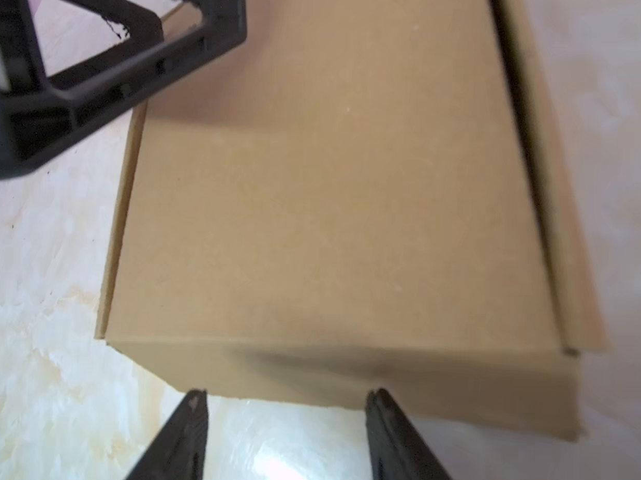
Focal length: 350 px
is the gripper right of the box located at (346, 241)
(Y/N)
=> N
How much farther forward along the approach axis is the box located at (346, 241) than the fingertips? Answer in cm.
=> 1.4 cm
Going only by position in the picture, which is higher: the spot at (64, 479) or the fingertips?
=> the fingertips
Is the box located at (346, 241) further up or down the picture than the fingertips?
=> up
